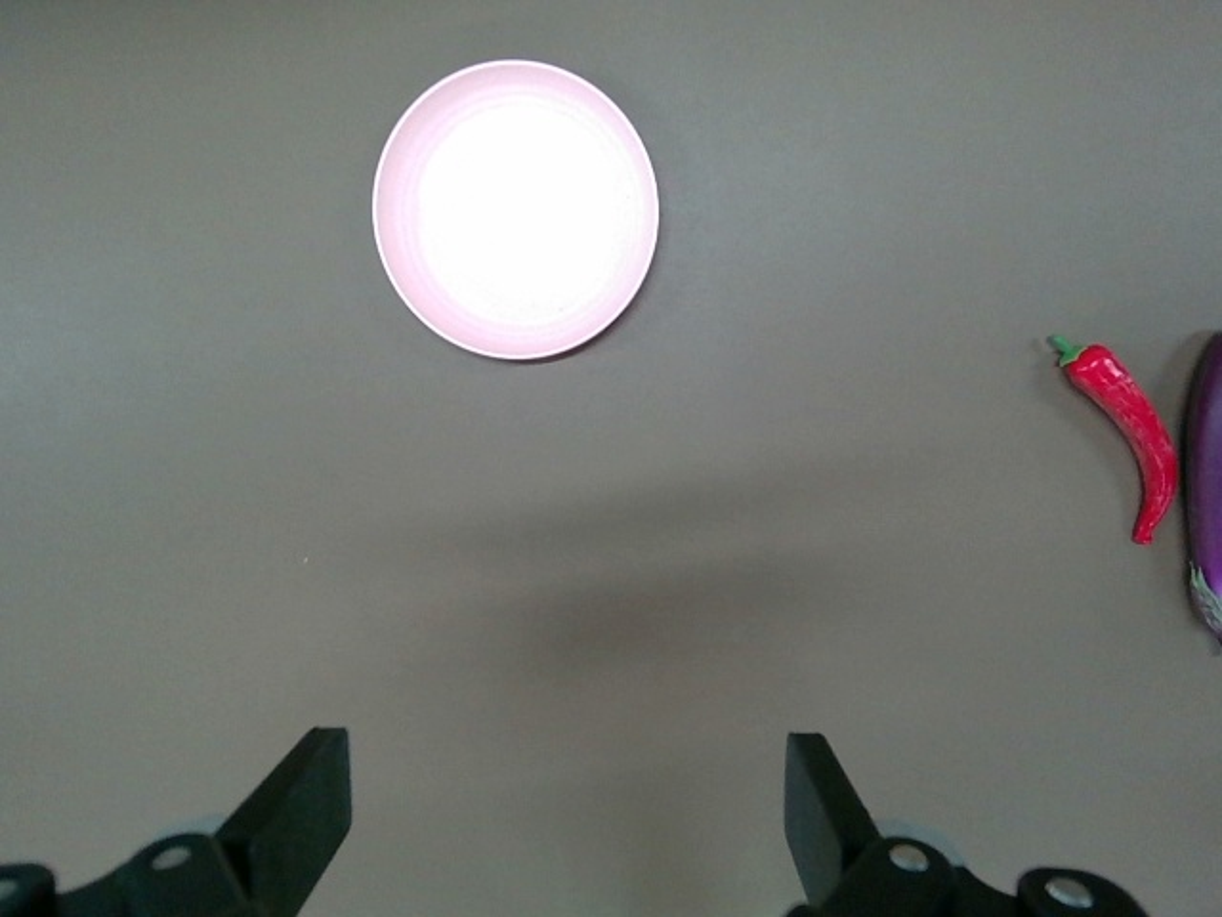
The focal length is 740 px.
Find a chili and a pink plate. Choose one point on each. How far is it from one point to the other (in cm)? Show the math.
Chili: at (1140, 434), depth ≈ 52.4 cm
Pink plate: at (518, 209), depth ≈ 52.4 cm
Offset across the image ≈ 47.2 cm
Depth offset = 52.4 − 52.4 = 0.0 cm
Total distance = √(offset across the image² + depth offset²) = √(47.2² + 0.0²) = 47.2 cm
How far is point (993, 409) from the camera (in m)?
0.54
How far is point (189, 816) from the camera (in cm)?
61.9
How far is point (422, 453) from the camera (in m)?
0.56
